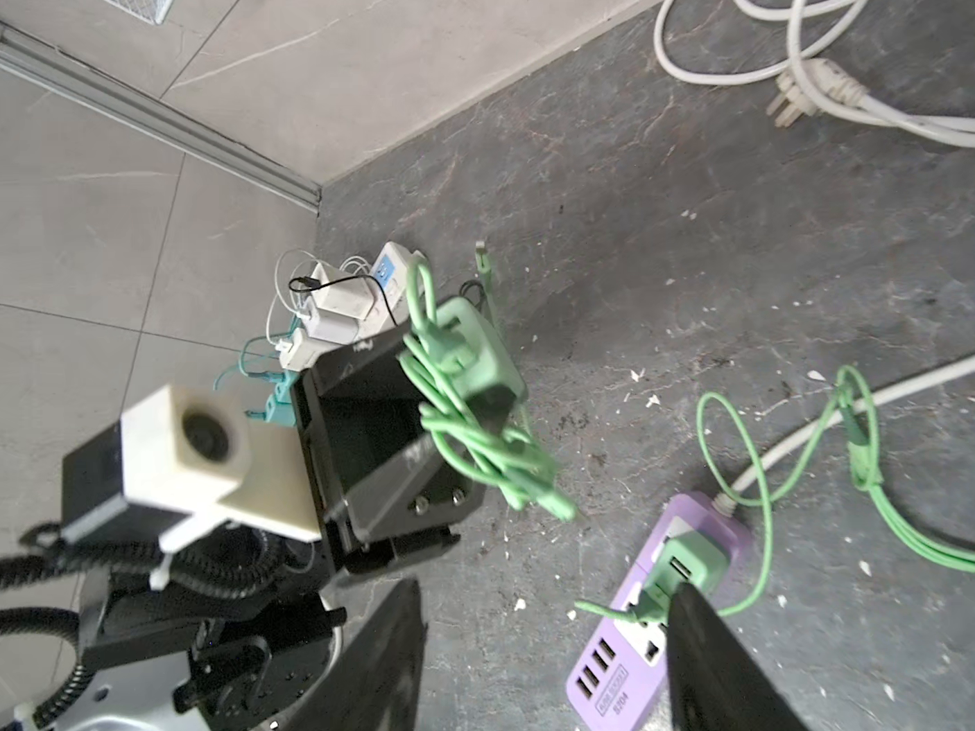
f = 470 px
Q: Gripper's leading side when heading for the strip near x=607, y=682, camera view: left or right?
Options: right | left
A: right
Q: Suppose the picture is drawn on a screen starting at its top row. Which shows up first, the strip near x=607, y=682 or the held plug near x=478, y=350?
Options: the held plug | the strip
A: the held plug
